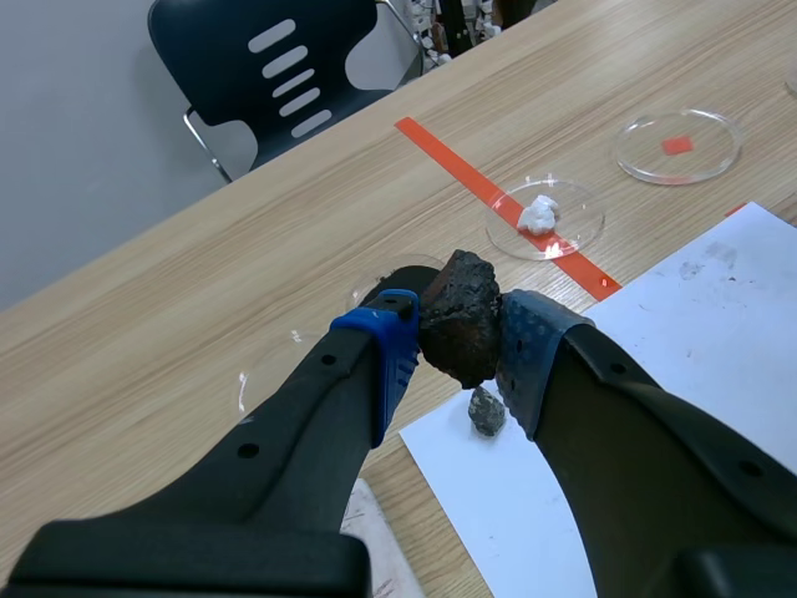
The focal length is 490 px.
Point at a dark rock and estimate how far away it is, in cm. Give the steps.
Location: (461, 304)
Edge pixels: (457, 379), (463, 252)
Span in the image = sqrt((463 - 457)^2 + (379 - 252)^2) = 127 px
True span ≈ 3.7 cm
Distance = focal length * true span / span in the image = 490 * 3.7 / 127 = 14.3 cm
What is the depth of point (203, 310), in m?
0.440
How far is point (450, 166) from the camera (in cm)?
46.8
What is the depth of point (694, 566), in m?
0.053
